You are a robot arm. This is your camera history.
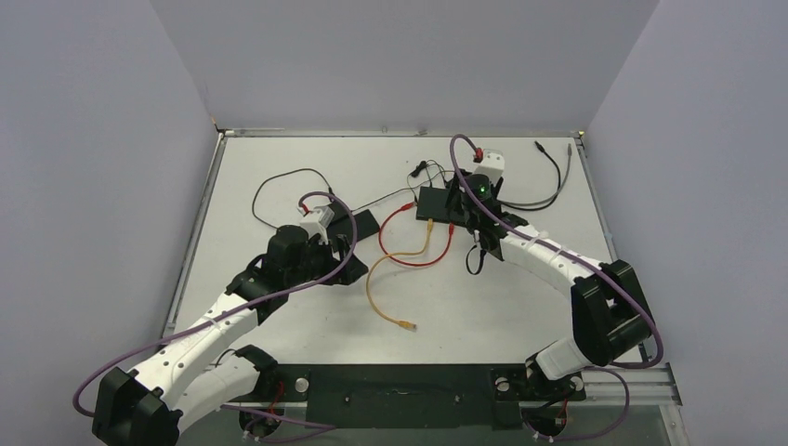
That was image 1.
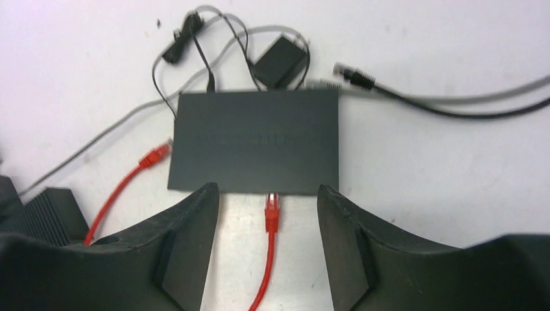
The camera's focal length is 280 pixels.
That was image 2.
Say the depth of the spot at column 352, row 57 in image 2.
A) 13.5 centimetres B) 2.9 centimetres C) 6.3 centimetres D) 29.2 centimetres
D)
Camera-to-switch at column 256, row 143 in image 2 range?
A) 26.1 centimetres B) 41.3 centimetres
A)
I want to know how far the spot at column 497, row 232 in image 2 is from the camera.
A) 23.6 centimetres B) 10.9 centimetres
A)
